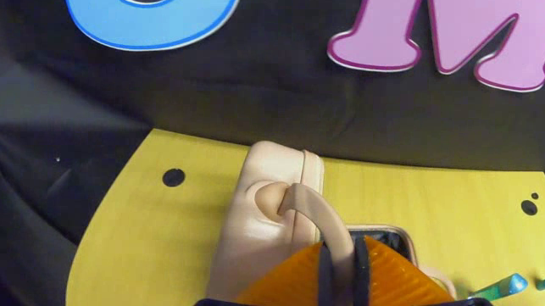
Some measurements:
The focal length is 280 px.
(1) the camera and the spot at pixel (512, 62) less than 20 inches apart? Answer in JSON.
Solution: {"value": true}
(2) For the spot at pixel (492, 292) and the spot at pixel (498, 268), whose distance to the camera is larger? Answer in JSON.
Solution: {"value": "spot at pixel (498, 268)"}
(3) How far back from the lens is the spot at pixel (533, 230), in inches? Answer in JSON.
Solution: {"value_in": 16.1}
(4) Distance from camera: which is greater, the spot at pixel (377, 291) or the spot at pixel (223, 83)? Answer in JSON.
Solution: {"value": "spot at pixel (223, 83)"}
(5) What depth would a depth sensor at the camera report for the spot at pixel (430, 126), in inches? Answer in JSON.
Solution: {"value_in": 16.5}
(6) So how far is the spot at pixel (430, 126) from the spot at pixel (377, 291), in inches? Answer in JSON.
Solution: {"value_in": 16.9}
